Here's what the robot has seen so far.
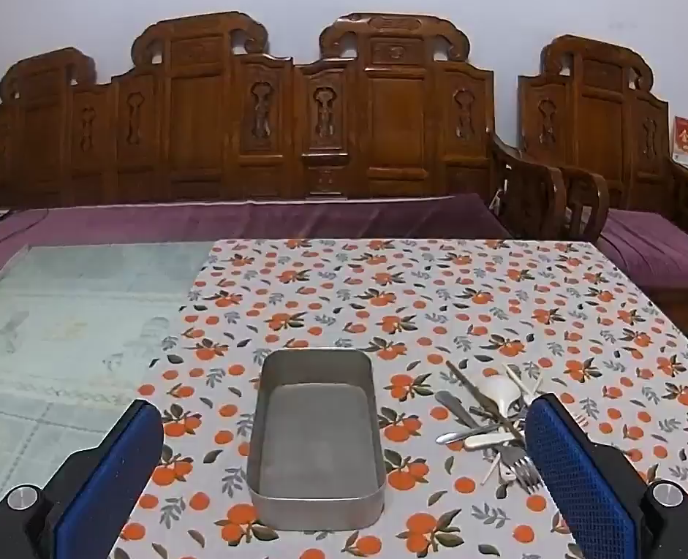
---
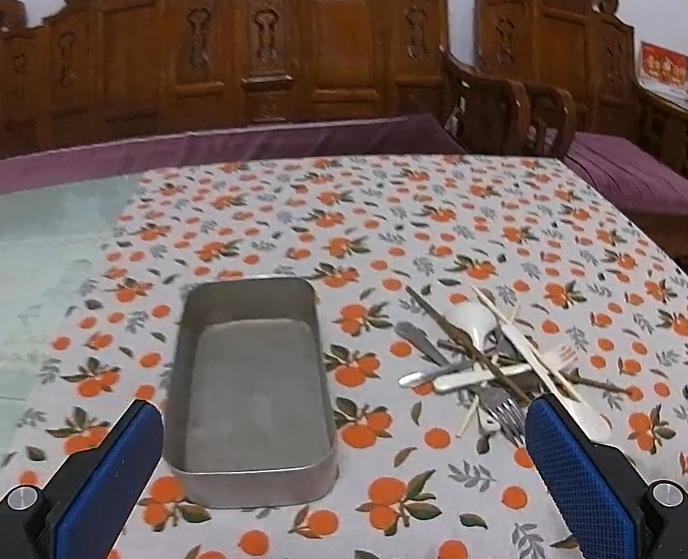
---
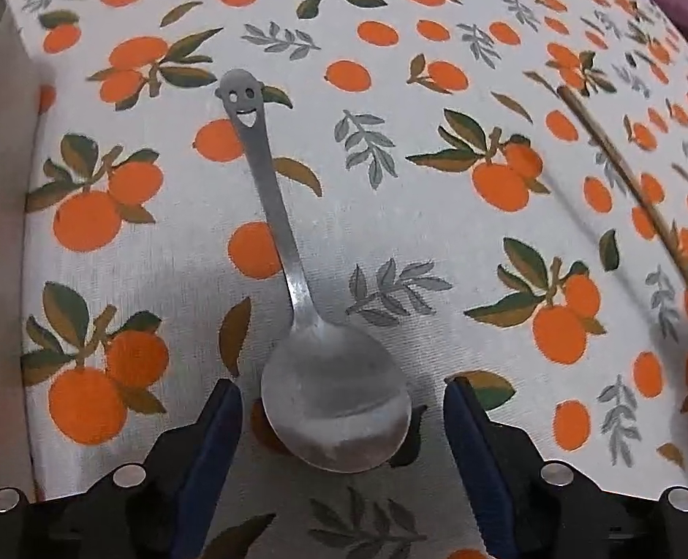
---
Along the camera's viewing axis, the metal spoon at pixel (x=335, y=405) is 13 centimeters out.
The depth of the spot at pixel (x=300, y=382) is 13 centimeters.
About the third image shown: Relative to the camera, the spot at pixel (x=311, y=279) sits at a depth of 15 centimeters.
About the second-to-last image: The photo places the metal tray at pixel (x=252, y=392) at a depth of 38 centimeters.
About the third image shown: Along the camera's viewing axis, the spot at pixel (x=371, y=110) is 18 centimeters out.
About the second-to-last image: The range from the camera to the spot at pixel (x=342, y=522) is 29 centimeters.
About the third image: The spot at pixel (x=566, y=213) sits 19 centimeters from the camera.
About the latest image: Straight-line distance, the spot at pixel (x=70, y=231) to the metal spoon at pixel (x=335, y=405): 11 centimeters.
